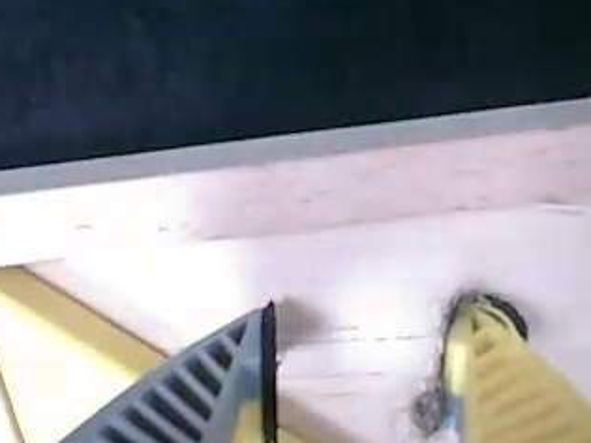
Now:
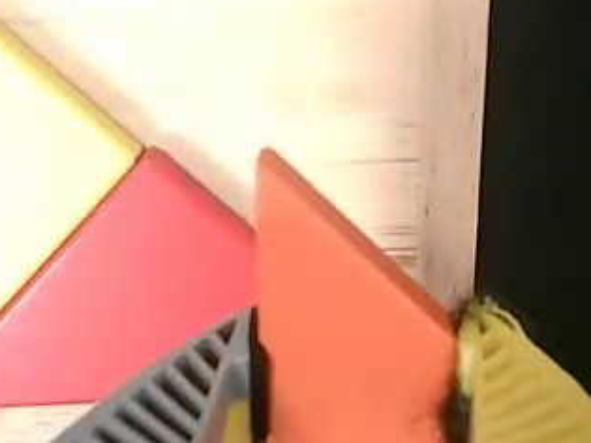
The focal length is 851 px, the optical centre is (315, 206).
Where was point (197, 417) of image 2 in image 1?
on the gripper
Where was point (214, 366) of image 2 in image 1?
on the gripper
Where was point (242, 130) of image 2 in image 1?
out of view
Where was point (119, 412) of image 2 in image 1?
on the gripper
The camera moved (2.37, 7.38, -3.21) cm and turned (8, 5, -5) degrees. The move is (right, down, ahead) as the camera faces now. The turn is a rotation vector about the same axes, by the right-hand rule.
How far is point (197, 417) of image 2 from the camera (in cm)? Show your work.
Match in image 1: it moves with the camera, so can't triangulate
Depth by eye ≈ 10.7 cm
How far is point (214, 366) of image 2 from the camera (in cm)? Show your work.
Match in image 1: it moves with the camera, so can't triangulate
Depth by eye ≈ 11.9 cm
